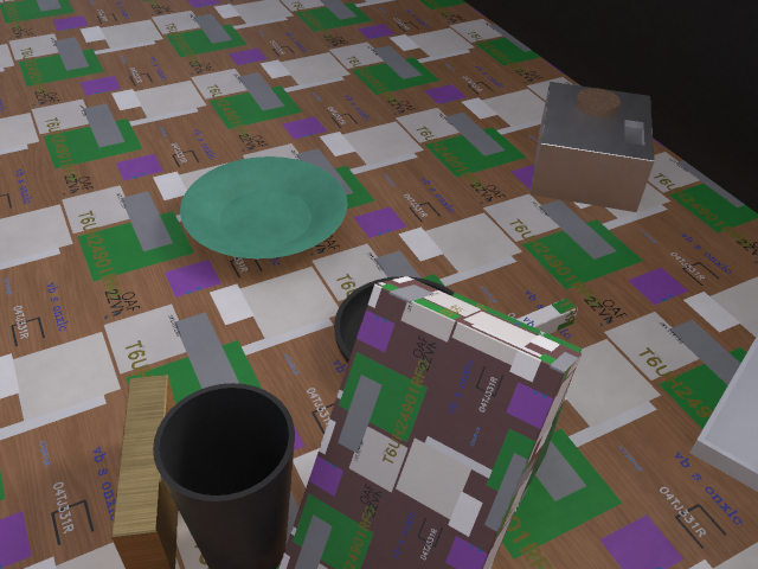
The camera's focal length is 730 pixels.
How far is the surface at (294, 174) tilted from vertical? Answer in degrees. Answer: 62
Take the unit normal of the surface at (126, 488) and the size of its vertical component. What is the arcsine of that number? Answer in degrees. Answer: 90
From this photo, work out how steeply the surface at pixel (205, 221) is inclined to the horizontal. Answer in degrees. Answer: 28
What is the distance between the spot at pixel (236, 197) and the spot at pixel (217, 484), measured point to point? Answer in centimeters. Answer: 32.1
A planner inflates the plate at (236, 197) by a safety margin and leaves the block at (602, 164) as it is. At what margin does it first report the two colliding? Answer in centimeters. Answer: 17.9
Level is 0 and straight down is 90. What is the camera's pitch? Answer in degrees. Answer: 44
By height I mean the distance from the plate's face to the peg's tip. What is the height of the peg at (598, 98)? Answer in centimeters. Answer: 0.8
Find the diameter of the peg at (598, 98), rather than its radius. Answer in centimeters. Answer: 4.1
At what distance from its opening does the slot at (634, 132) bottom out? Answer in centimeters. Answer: 0.7
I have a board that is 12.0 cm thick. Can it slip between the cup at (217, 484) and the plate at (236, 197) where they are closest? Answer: yes
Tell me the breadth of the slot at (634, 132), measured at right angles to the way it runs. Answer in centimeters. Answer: 1.8
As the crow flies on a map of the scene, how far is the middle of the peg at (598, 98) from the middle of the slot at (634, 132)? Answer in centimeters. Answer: 5.3
